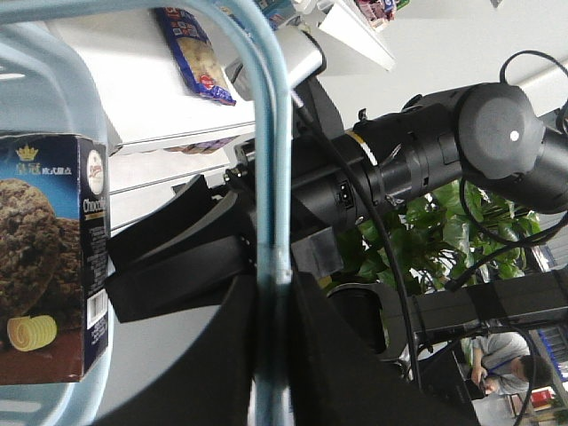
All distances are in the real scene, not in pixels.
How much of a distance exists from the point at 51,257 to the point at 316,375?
0.601 feet

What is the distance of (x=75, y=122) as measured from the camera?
0.243 meters

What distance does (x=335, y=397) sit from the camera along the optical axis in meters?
0.064

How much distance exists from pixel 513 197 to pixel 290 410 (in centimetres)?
28.5

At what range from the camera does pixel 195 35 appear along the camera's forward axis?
2.556ft

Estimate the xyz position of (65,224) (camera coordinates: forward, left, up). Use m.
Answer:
(0.215, 0.102, -0.015)

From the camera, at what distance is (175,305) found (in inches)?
7.85

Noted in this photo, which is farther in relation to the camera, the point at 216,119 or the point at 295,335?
the point at 216,119

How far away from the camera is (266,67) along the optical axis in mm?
106

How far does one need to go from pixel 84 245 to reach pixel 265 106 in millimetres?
152

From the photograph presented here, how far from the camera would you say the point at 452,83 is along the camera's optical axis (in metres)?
1.265

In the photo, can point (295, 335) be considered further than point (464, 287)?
No

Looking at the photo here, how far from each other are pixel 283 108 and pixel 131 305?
5.23 inches

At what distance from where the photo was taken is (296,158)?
0.806ft

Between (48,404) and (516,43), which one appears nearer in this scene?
(48,404)

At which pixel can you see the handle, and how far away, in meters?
(271, 177), 0.112 meters

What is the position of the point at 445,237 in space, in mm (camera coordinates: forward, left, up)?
(1476, -586, -142)

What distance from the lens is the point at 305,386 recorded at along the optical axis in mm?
80
